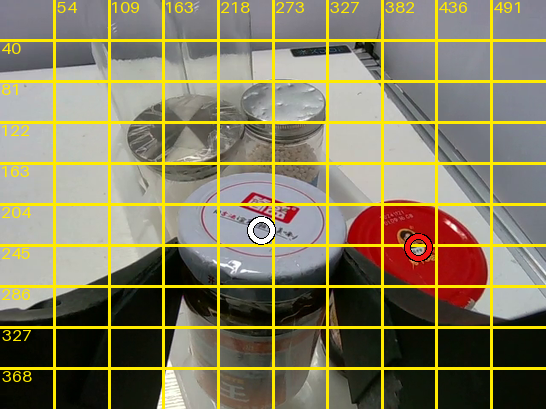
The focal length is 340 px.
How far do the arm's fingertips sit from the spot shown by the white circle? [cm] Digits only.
4.1
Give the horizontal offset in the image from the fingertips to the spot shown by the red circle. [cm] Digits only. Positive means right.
7.5
